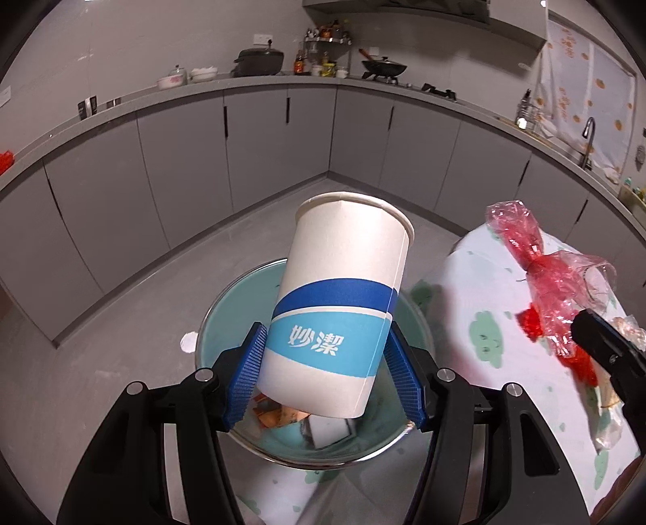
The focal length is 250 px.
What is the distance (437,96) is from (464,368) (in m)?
1.471

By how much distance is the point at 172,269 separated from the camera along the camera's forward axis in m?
1.037

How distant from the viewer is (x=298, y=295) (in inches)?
3.68

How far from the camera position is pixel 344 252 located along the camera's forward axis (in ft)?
0.304

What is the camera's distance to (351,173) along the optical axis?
1658mm

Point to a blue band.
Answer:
(340, 293)

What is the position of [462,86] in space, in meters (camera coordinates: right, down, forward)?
(1.000, -1.296, 1.239)

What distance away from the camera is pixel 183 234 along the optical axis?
104.0 cm

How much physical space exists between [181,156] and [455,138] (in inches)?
53.31

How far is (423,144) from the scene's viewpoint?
1236 millimetres

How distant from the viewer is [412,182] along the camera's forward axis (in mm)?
1421

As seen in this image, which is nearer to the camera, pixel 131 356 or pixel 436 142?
pixel 131 356

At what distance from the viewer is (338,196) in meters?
0.097

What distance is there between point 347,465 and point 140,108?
103.7 centimetres

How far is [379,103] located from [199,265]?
4.432 ft

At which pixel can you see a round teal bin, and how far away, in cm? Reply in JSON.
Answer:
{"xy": [226, 323], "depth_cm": 24.4}

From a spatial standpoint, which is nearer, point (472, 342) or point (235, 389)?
point (235, 389)

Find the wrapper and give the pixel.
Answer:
(545,274)

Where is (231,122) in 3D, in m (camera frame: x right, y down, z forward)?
(-0.411, -0.640, 0.928)

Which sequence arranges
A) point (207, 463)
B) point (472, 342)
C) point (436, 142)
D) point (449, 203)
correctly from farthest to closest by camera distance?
point (449, 203) → point (436, 142) → point (472, 342) → point (207, 463)
